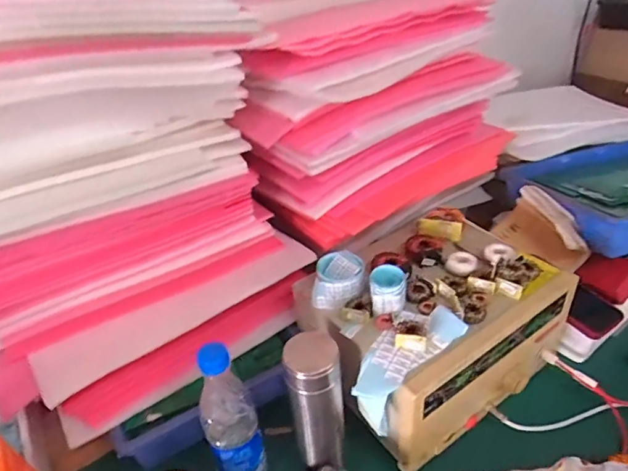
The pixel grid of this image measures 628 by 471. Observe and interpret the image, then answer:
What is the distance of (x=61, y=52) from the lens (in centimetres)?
48.1

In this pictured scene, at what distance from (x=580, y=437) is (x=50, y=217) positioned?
28.55 inches

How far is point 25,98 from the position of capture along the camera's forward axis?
0.489 m

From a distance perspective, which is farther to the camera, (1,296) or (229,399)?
(1,296)

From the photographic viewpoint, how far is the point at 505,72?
0.687m

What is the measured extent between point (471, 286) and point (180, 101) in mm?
438

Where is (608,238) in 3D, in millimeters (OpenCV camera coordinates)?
(448, 5, 694)

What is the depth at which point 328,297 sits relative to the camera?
59.5 centimetres

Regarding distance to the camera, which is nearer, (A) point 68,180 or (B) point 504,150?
(A) point 68,180

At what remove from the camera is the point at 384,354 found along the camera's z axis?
1.748 ft

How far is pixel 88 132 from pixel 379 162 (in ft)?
1.350

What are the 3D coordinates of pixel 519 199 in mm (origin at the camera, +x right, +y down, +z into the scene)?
(358, -63, 794)

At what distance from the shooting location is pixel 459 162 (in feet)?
2.727

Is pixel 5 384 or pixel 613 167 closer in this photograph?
pixel 5 384

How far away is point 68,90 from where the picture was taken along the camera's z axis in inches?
19.81

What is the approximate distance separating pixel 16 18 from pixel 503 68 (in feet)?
2.067

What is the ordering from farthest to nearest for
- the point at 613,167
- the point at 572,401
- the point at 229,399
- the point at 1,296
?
1. the point at 613,167
2. the point at 572,401
3. the point at 1,296
4. the point at 229,399

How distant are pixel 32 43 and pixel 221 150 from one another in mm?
233

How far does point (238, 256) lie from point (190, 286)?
8.4 centimetres

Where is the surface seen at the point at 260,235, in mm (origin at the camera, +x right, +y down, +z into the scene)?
(-84, 0, 709)

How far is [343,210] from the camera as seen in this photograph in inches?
27.79

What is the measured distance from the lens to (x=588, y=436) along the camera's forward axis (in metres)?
0.590

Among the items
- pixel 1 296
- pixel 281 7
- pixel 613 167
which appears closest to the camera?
pixel 1 296
